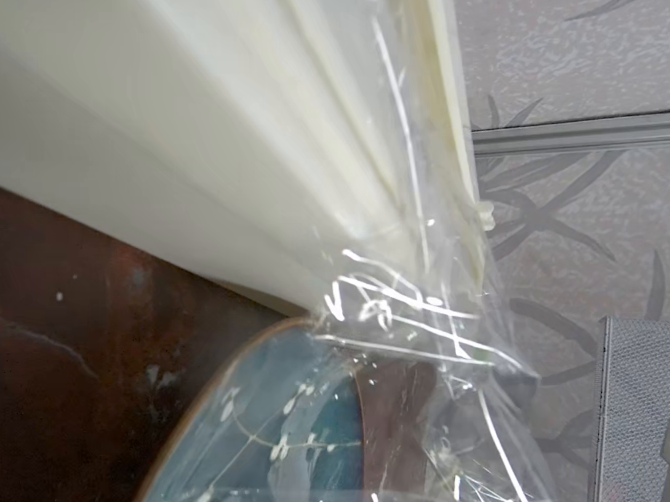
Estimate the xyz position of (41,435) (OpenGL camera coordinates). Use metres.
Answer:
(-0.073, -0.042, -0.096)

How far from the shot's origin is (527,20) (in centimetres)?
58.7

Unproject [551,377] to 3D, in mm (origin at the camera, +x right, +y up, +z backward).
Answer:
(327, -189, -751)

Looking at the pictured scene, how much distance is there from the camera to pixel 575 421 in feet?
2.39

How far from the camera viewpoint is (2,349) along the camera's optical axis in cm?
8.8

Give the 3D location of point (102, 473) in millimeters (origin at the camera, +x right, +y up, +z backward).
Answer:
(-67, -60, -114)

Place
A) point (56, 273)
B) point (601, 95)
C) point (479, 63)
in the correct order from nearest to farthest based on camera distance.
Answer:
1. point (56, 273)
2. point (479, 63)
3. point (601, 95)

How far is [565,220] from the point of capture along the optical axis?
79.4 centimetres

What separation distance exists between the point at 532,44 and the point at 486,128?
208 millimetres

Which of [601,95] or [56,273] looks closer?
[56,273]

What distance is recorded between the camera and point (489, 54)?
0.64m

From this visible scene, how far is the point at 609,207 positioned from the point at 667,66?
191 mm

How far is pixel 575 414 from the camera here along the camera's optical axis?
0.73 m

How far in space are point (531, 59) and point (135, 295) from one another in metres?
0.65

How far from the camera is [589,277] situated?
30.21 inches

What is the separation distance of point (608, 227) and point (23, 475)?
0.84 m

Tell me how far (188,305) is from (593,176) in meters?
0.79

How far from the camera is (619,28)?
1.973 feet

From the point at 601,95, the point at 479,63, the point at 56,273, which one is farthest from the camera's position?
the point at 601,95

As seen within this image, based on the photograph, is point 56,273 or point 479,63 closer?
point 56,273

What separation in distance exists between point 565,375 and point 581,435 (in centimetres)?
8.4

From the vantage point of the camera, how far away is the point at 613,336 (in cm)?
66.9
